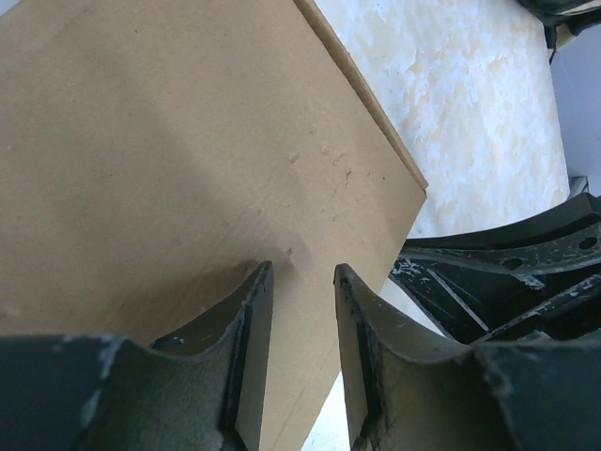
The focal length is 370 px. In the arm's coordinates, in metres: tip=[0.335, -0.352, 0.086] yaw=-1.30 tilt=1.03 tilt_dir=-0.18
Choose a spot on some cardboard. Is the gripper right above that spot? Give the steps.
Cardboard: at (189, 141)
Spot straight below the gripper: (291, 270)
Offset right in the picture ~ -0.047 m
Offset up in the picture ~ 0.048 m
Picture right, in the arm's axes = (cos(yaw), sin(yaw)) = (cos(-1.30), sin(-1.30)) = (0.267, -0.964)
Picture up, in the arm's axes = (-sin(yaw), cos(yaw)) = (0.964, 0.267)
Move = offset right * picture right + offset up * picture up = -0.047 * (0.267, -0.964) + 0.048 * (0.964, 0.267) = (0.034, 0.058) m
Goal = tip + move = (0.335, -0.352) + (0.034, 0.058) = (0.369, -0.294) m
Length of the move = sqrt(0.034**2 + 0.058**2) = 0.067 m
Lined up (within 0.02 m)? 0.067 >= 0.02, so no
